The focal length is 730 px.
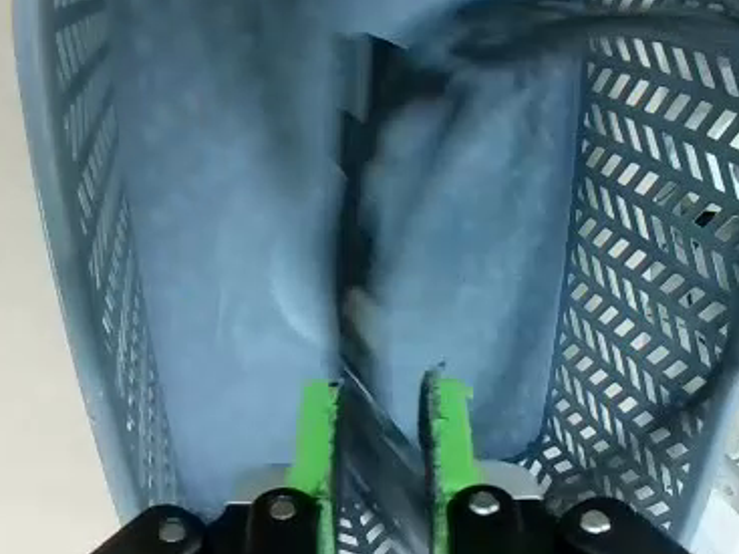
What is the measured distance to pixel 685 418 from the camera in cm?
29.3

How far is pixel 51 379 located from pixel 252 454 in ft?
0.349

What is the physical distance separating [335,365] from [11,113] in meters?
0.184

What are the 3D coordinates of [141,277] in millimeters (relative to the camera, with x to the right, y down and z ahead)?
(-95, 1, 294)

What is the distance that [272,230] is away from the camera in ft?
0.991

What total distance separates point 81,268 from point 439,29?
7.25 inches

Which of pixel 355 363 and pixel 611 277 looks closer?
pixel 611 277

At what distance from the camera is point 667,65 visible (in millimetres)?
258

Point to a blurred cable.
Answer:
(355, 232)

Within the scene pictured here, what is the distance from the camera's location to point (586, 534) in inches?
3.82

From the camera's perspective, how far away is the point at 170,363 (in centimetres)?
31.7

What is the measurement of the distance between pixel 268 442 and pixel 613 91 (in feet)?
0.762

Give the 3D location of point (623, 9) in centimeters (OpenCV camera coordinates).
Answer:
(10.4, -10.9, 27.1)

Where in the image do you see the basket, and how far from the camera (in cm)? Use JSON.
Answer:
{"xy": [57, 129], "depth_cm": 14.5}

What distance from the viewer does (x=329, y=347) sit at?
0.339 m

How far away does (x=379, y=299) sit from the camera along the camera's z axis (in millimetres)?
335

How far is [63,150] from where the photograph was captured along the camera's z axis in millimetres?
149

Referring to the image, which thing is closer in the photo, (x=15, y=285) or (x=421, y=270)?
(x=15, y=285)
